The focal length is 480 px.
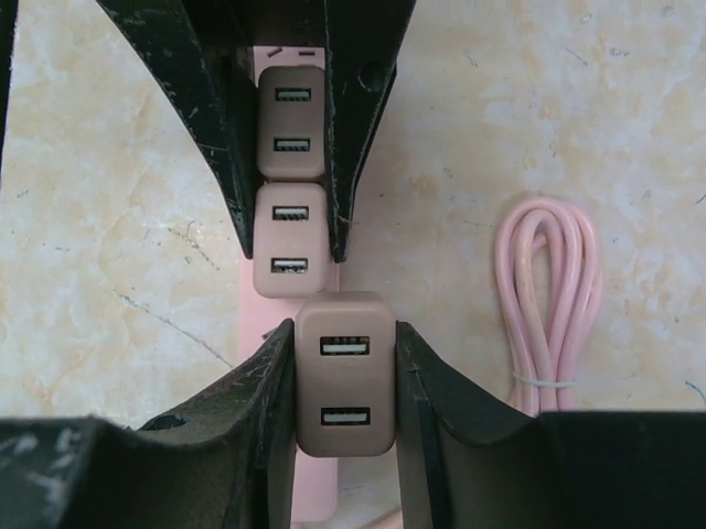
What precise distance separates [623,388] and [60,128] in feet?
1.03

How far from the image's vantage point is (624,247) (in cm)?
24.7

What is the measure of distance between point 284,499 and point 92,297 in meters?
0.17

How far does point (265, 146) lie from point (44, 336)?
0.15 meters

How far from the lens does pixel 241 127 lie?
149mm

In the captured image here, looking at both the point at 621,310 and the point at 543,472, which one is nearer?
the point at 543,472

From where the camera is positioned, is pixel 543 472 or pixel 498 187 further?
pixel 498 187

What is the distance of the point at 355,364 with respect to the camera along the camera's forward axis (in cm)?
11.9

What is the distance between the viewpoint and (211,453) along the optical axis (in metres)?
0.06

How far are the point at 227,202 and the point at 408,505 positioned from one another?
4.18 inches

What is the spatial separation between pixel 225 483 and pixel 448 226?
0.648 feet

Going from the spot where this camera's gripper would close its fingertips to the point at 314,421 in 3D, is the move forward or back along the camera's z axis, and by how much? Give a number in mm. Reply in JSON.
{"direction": "back", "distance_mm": 30}

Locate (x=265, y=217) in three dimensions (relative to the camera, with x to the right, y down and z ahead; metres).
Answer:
(-0.030, -0.016, 0.162)

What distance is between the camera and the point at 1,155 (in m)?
0.23

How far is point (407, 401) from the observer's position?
107mm

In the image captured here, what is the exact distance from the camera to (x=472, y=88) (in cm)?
24.8

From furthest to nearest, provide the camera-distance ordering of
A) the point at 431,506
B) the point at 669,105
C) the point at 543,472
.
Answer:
1. the point at 669,105
2. the point at 431,506
3. the point at 543,472

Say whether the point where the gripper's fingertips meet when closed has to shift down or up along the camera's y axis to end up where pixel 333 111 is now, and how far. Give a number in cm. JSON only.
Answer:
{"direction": "up", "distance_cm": 6.4}

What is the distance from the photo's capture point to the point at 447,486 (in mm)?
70

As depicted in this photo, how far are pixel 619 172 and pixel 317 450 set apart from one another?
0.22 meters

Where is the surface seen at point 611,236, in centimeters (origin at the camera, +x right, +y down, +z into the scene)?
(13.6, -1.5, 24.7)

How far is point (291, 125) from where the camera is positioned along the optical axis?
0.17 metres

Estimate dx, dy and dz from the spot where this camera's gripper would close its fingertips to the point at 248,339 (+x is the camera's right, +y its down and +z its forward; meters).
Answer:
(-0.049, 0.015, 0.080)

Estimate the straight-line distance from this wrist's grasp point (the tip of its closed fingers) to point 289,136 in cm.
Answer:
7.1

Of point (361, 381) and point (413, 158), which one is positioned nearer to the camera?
point (361, 381)

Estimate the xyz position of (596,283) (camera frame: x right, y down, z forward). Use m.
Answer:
(0.126, 0.010, 0.244)

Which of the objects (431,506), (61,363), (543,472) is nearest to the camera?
(543,472)
